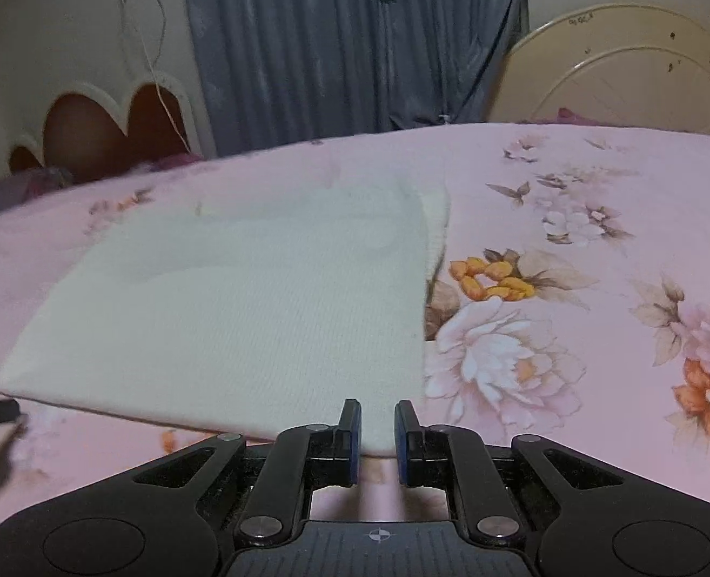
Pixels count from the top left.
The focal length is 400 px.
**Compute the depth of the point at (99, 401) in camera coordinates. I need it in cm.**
The point at (99, 401) sits about 22.7 centimeters away.

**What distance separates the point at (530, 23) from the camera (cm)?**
125.9 centimeters from the camera.

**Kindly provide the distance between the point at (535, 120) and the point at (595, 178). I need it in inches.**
51.2 inches

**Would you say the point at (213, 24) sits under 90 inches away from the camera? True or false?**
True

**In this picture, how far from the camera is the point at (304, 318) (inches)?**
10.5 inches.

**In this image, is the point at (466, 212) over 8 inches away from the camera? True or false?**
True

